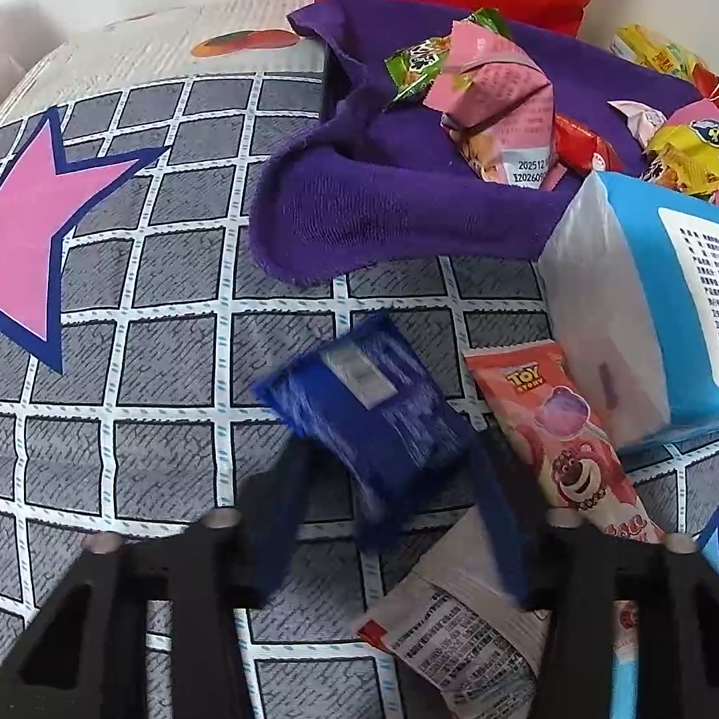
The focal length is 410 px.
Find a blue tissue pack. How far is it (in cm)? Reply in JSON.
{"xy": [359, 394], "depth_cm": 12.0}
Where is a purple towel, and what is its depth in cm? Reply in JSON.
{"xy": [370, 186], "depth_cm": 12.7}
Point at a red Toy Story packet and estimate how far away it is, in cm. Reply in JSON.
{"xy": [552, 427], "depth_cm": 11.6}
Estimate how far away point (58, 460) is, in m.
0.103
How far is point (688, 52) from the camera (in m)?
0.280
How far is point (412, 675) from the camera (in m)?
0.091
